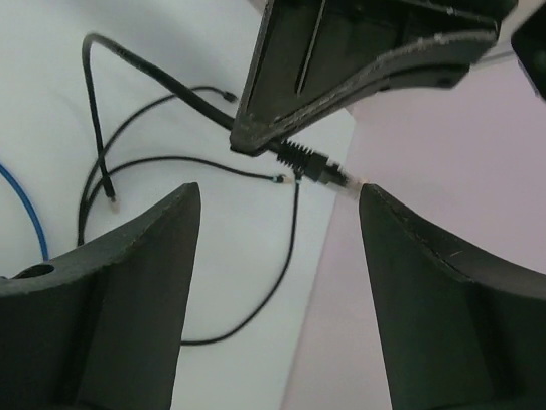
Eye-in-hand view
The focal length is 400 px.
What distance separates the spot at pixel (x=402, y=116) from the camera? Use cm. Estimated at 77.1 centimetres.
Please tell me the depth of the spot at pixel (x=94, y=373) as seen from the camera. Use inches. It's 2.8 inches away.
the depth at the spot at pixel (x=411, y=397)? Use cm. Somewhere near 9.0 centimetres.
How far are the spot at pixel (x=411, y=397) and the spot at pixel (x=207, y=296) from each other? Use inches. Straight line: 19.1 inches.
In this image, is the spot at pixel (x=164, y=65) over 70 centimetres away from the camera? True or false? False.
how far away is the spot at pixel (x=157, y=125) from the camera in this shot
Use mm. Close to 516 millimetres.
